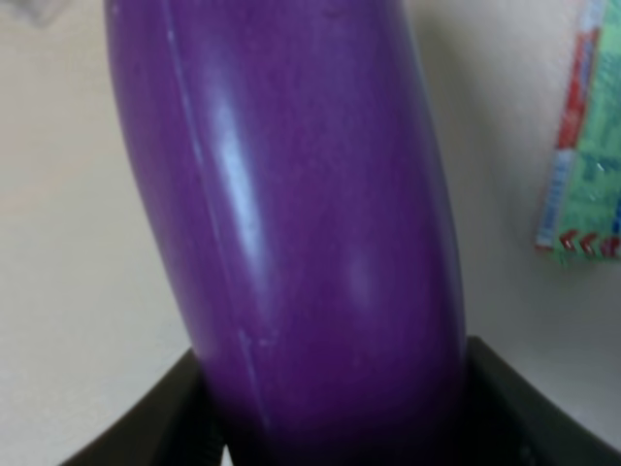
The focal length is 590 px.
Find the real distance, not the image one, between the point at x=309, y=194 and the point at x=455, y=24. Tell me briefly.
139 millimetres or so.
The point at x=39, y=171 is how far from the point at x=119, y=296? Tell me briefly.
Estimated: 44 millimetres.
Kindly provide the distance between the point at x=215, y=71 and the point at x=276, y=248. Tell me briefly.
About 24 millimetres, straight-line.
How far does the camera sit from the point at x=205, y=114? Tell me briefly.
77 millimetres, roughly.
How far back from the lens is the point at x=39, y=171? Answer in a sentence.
It's roughly 175 millimetres from the lens.
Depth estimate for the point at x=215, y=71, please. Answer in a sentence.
I'd estimate 76 millimetres.
